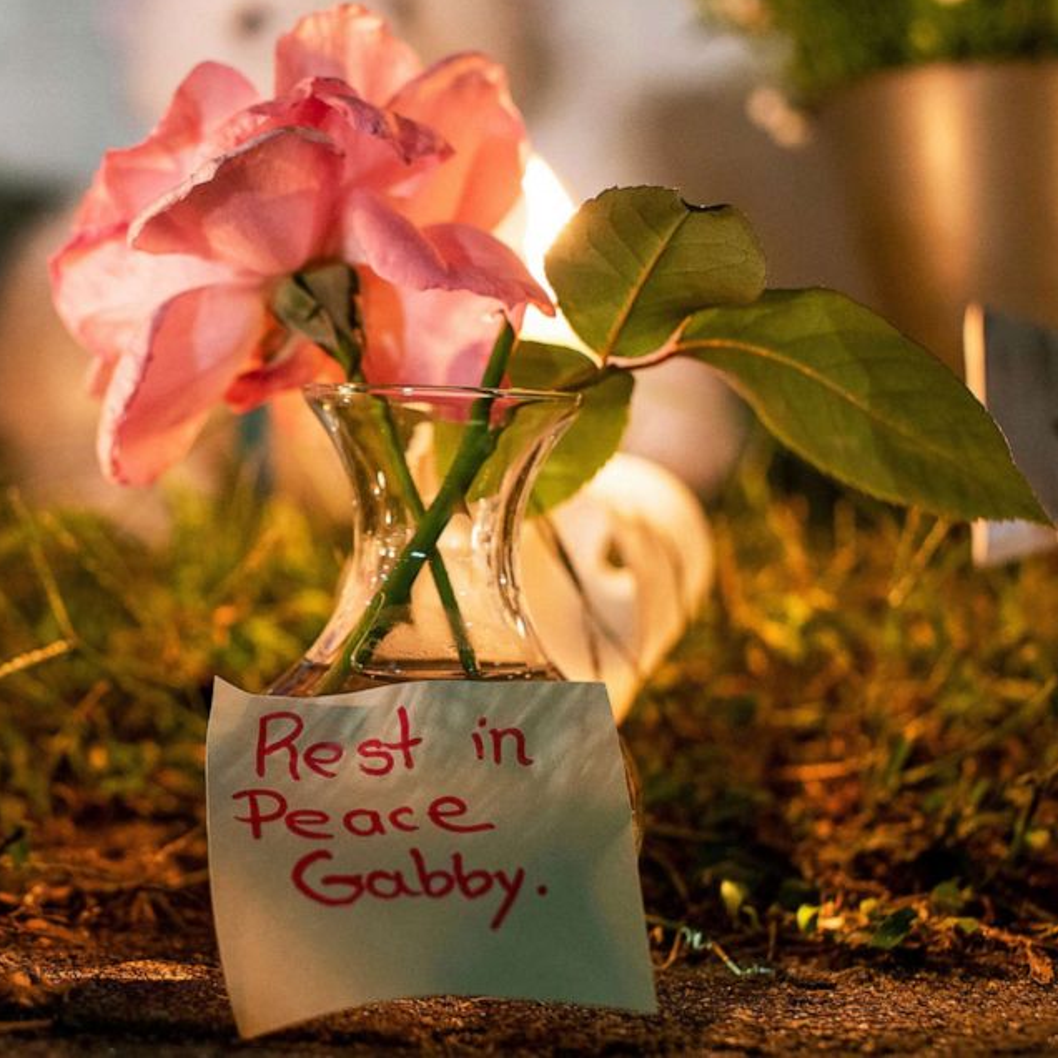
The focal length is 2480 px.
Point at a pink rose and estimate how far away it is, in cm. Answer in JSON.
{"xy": [291, 215], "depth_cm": 46.1}
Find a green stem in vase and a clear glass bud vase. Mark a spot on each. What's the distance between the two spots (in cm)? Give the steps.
Green stem in vase: at (340, 338), depth ≈ 47.7 cm
Clear glass bud vase: at (433, 534), depth ≈ 46.4 cm
Difference in the image plane ≈ 4.1 cm
Depth difference = 47.7 - 46.4 = 1.3 cm
Total distance = √(difference in the image plane² + depth difference²) = √(4.1² + 1.3²) = 4.3 cm
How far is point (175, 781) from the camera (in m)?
0.589
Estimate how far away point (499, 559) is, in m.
0.473
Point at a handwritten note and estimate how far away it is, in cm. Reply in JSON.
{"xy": [423, 850], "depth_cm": 43.4}
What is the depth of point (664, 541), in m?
0.584
